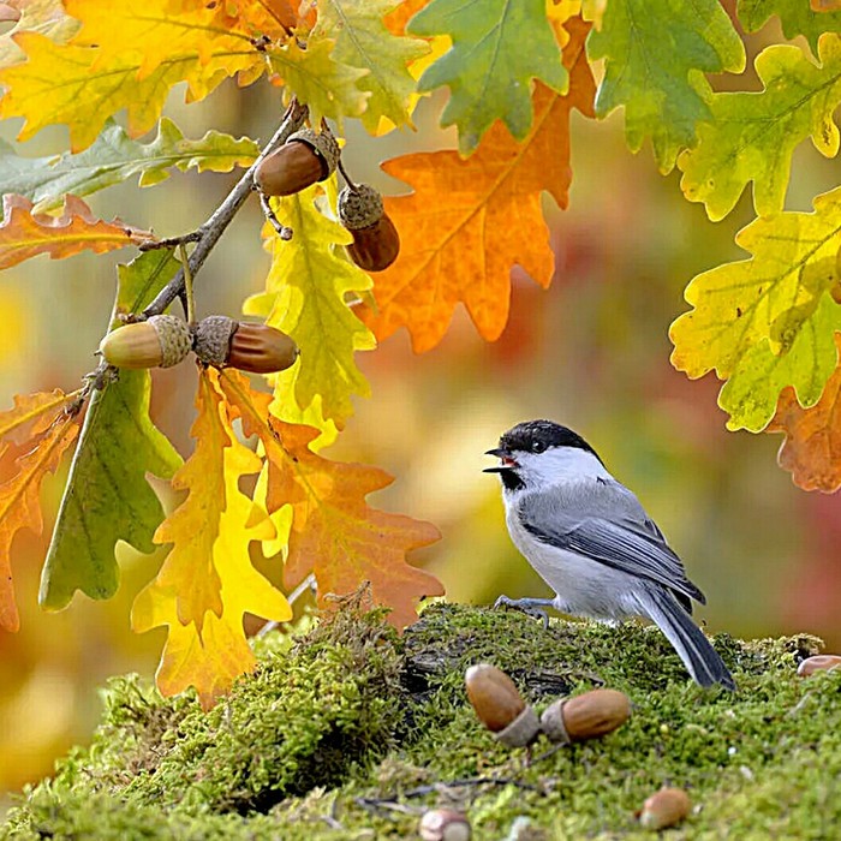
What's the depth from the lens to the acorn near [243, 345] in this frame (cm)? 50.0
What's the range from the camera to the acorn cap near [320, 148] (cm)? 50.1
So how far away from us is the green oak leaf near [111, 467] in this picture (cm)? 52.7
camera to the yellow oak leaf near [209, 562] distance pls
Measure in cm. 51.2
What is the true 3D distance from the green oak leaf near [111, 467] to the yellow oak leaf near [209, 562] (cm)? 4.1
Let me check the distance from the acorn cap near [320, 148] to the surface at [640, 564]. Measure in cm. 19.9
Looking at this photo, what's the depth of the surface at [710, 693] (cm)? 51.8
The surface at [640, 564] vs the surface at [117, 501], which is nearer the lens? surface at [117, 501]
